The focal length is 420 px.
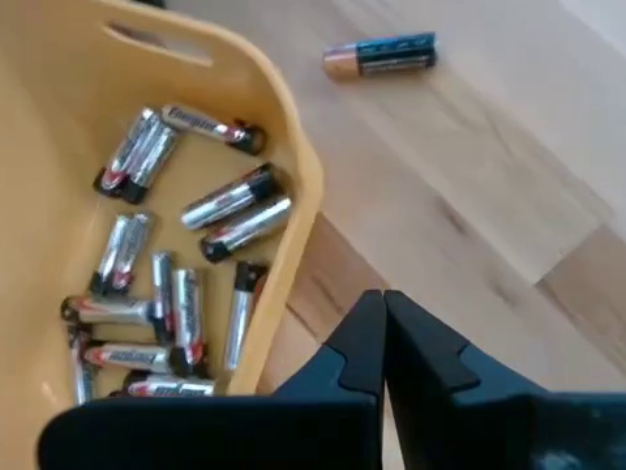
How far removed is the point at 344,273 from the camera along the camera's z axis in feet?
0.642

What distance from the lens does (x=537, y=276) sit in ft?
0.561

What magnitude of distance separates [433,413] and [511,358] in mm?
131

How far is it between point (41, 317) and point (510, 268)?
222mm

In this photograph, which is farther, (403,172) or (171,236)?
(171,236)

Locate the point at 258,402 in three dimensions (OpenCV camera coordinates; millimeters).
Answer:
(-4, 14, 35)

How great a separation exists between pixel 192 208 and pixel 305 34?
9.9 centimetres

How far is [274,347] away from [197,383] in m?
0.038

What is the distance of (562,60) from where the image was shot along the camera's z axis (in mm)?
169

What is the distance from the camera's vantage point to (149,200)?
221 millimetres

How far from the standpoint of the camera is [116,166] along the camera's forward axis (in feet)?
0.690

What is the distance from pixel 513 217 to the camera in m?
0.174

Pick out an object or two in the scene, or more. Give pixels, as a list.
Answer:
- tray wall (298, 193)

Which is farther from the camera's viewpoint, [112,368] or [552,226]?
[112,368]

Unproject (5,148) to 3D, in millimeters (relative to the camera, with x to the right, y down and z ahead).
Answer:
(-131, -37, 189)

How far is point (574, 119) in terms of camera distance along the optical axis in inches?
6.58

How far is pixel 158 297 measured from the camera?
209 millimetres
